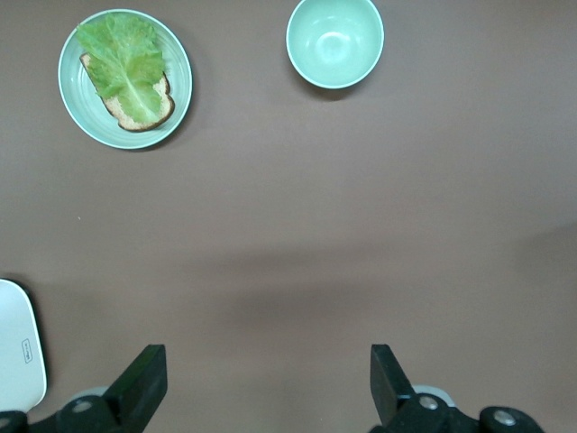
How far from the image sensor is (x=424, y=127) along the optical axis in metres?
0.549

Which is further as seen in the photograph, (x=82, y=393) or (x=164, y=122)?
(x=82, y=393)

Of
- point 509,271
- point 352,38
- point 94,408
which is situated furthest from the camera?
point 509,271

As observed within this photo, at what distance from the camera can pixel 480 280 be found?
0.585m

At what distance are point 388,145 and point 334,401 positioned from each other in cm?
45.3

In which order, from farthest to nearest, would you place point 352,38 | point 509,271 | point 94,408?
point 509,271
point 352,38
point 94,408

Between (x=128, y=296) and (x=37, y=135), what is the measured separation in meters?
0.297

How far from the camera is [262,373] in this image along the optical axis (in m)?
0.610

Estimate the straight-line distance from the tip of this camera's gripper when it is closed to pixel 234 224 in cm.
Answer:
42.0

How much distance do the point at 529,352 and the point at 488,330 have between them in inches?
3.37

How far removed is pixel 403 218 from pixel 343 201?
102 millimetres

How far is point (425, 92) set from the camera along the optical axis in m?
0.542

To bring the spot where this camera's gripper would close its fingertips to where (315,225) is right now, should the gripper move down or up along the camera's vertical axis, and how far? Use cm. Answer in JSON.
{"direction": "up", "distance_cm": 5.5}

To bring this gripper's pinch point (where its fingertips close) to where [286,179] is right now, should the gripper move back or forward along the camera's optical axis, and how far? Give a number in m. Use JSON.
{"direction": "forward", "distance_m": 0.398}

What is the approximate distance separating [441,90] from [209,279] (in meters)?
0.480

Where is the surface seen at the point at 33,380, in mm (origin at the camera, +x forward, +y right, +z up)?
(578, -429, -266)

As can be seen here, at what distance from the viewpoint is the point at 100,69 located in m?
0.512

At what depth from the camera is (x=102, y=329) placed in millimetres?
601

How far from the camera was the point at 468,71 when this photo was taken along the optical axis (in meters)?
0.537

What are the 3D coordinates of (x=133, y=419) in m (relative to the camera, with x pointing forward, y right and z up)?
(0.120, -0.054, -0.069)

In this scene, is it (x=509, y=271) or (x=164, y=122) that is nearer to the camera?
(x=164, y=122)

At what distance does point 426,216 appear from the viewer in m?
0.569

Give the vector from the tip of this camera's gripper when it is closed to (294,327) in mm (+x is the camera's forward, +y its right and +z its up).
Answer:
(433, 15, -122)

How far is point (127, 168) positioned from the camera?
1.838 ft

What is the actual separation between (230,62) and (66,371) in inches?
23.56

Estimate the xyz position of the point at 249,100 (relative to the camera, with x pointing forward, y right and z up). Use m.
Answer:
(0.545, -0.066, 0.187)

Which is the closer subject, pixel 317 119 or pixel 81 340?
pixel 317 119
